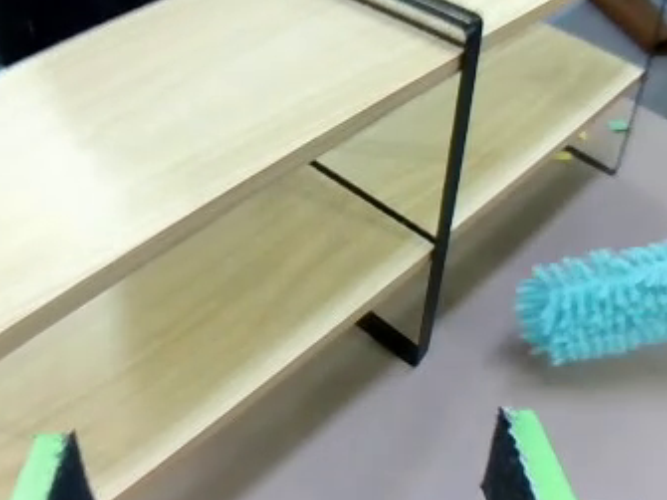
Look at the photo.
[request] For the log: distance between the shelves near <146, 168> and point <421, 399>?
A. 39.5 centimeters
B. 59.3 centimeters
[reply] A
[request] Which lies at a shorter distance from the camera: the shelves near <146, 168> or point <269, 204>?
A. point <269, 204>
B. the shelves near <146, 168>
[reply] B
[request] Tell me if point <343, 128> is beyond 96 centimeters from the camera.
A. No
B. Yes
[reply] A
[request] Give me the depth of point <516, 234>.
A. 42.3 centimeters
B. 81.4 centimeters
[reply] B
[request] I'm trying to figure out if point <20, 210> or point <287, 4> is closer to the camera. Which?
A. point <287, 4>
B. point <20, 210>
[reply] B
